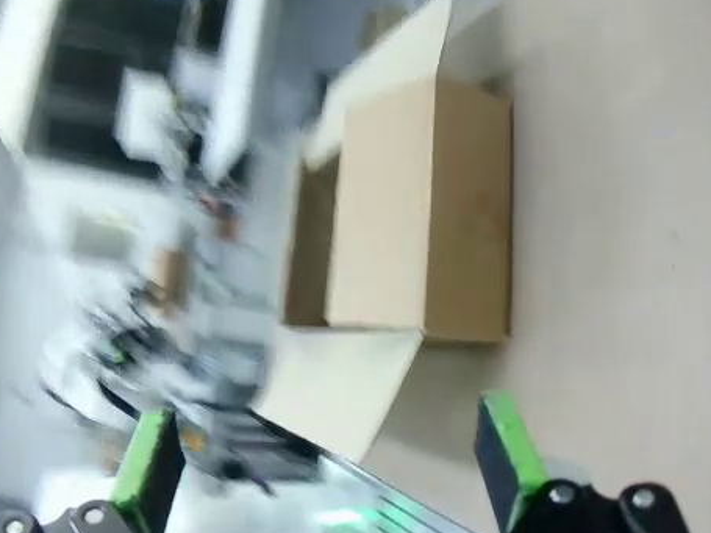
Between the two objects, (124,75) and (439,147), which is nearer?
(439,147)

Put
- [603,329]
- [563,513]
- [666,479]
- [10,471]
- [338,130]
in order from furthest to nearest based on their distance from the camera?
[10,471], [338,130], [603,329], [666,479], [563,513]

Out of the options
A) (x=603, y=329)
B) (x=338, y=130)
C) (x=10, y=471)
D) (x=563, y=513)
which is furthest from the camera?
(x=10, y=471)

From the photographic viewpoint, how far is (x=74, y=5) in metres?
5.174

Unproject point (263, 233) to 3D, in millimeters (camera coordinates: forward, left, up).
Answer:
(4174, 687, 245)

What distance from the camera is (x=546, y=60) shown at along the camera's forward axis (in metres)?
0.532

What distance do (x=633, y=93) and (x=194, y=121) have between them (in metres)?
5.285

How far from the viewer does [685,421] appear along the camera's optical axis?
0.342 m

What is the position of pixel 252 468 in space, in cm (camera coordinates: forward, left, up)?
(236.2, 44.3, -89.5)

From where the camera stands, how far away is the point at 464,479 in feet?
1.838

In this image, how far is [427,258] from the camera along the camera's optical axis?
49.6cm

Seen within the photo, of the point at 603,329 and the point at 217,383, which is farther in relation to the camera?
the point at 217,383

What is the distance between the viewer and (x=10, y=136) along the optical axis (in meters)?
4.550

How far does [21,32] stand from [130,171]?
1.911 meters

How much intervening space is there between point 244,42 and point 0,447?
497.5 centimetres

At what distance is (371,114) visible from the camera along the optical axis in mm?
580

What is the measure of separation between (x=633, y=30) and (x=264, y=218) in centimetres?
386.7

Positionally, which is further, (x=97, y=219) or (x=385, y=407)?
(x=97, y=219)

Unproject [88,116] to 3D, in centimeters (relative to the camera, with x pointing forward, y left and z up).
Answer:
(540.3, 283.0, 160.4)

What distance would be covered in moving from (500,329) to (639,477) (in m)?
0.206

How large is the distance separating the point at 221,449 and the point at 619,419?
2.140 m

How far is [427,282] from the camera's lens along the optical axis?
0.493 m

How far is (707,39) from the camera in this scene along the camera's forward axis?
35.4 centimetres
